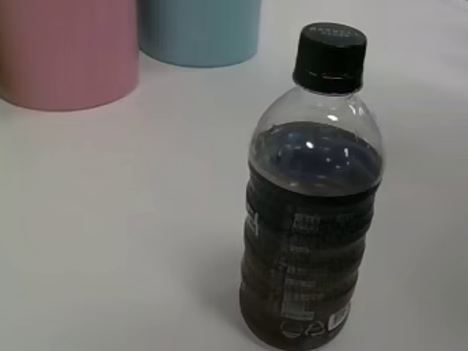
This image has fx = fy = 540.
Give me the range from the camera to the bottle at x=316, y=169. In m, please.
0.246 m
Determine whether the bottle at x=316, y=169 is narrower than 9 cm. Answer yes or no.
Yes
